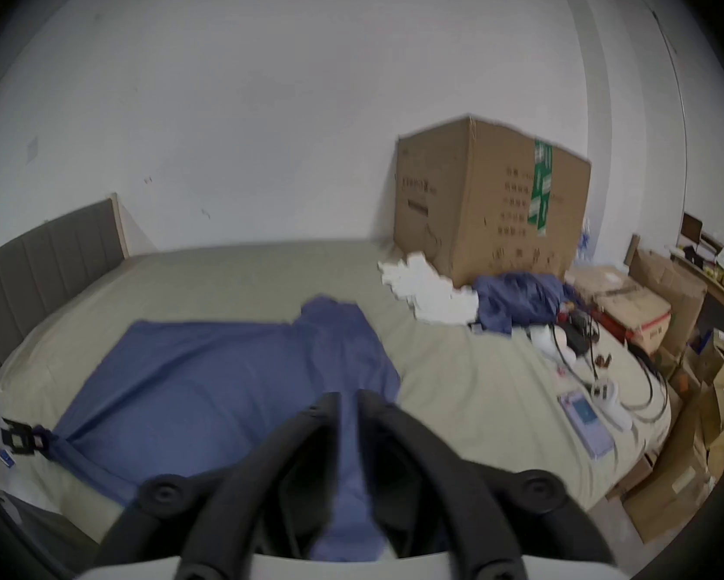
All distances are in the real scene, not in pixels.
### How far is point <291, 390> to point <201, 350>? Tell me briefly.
As the crow flies, point <291, 390> to point <201, 350> is 230 millimetres.

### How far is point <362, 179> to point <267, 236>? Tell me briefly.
As the crow flies, point <362, 179> to point <267, 236> is 530 millimetres.

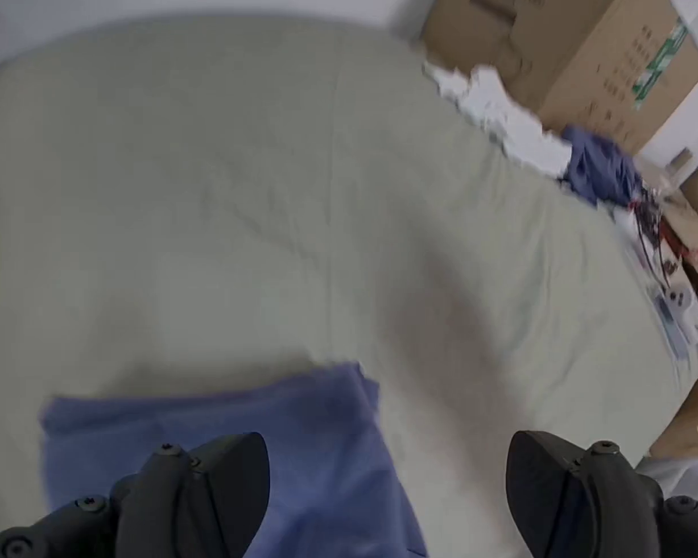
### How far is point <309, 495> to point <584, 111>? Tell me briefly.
As the crow flies, point <309, 495> to point <584, 111> is 831 millimetres.

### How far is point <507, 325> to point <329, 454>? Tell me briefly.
As the crow flies, point <507, 325> to point <329, 454> is 215 millimetres.

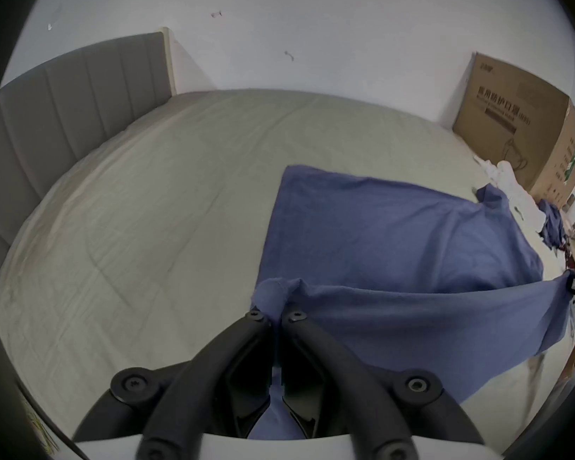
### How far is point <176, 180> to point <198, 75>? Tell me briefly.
As the crow flies, point <176, 180> to point <198, 75> is 828 millimetres.

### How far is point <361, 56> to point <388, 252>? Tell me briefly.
As the crow flies, point <361, 56> to point <388, 252> is 890 millimetres.

